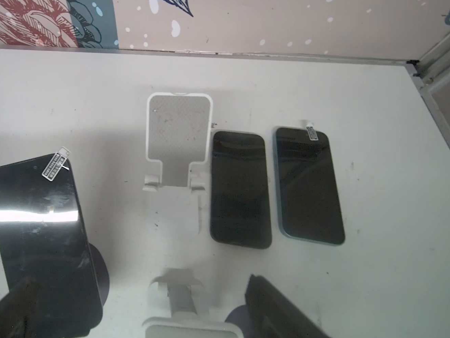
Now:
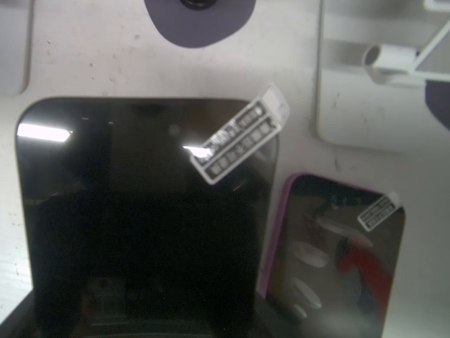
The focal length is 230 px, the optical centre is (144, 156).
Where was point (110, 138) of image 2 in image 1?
moved
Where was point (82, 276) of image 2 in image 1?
moved
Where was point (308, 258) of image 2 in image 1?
out of view
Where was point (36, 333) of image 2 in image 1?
on the gripper
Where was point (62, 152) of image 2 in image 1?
out of view
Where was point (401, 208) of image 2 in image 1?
out of view
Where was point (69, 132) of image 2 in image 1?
out of view
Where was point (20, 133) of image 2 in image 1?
out of view
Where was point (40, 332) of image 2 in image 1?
on the gripper
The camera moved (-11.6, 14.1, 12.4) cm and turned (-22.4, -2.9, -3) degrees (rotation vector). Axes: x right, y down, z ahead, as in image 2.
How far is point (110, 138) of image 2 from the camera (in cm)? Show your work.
Match in image 1: it moved, so can't triangulate
Depth ~ 6.3 cm
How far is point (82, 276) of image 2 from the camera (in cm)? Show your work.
Match in image 1: it moved, so can't triangulate
Depth ~ 7.2 cm
